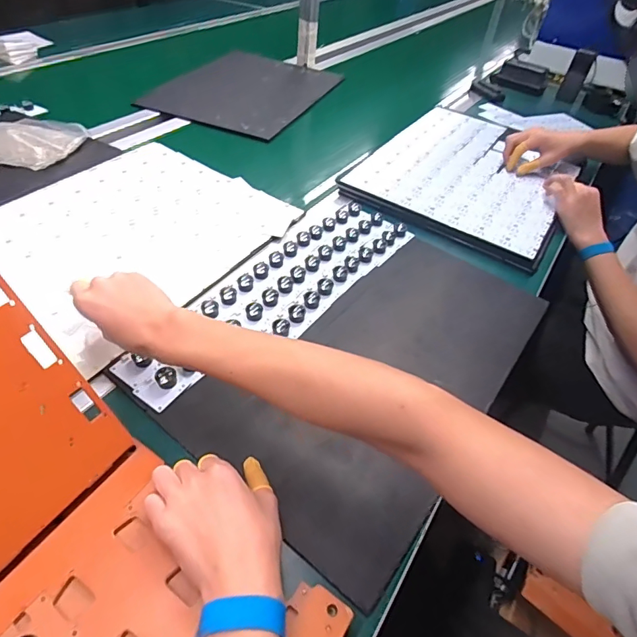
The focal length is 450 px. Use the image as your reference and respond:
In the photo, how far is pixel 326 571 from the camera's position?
1.308 ft

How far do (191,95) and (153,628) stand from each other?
108.2cm

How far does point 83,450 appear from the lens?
0.374 m

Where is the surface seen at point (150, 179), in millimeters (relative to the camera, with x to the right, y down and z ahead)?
(-299, -248, 776)

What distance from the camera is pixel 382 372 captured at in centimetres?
34.2

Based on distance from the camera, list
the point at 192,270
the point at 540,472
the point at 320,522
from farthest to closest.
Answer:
the point at 192,270 → the point at 320,522 → the point at 540,472

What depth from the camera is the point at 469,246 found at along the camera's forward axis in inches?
28.15

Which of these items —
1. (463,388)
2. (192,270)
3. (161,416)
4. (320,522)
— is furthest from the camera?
(192,270)

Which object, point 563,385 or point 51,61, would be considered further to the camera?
point 51,61

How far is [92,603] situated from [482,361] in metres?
0.464

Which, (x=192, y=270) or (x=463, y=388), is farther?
(x=192, y=270)

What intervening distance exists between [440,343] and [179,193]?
507 mm

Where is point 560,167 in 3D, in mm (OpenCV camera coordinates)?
(494, -312, 912)

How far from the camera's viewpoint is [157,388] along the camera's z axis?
49.4 centimetres

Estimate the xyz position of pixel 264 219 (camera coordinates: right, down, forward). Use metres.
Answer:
(-0.090, -0.164, 0.725)

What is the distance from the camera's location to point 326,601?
352mm

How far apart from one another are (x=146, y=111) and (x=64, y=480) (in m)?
0.878

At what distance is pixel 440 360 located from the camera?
0.567m

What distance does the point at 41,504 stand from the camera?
13.88 inches

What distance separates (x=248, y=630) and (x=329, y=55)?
4.737 ft

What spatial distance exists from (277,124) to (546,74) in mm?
870

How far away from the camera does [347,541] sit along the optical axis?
16.47 inches
